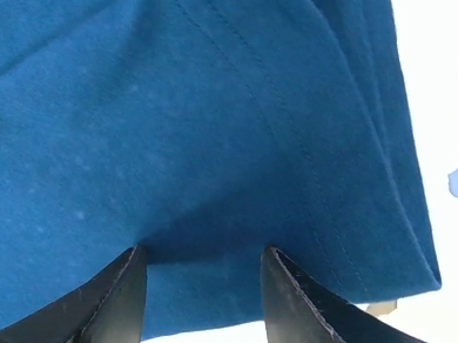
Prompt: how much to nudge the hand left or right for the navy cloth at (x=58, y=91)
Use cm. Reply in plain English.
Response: About 4 cm left, I think.

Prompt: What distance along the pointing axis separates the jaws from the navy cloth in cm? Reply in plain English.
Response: The navy cloth is 3 cm ahead.

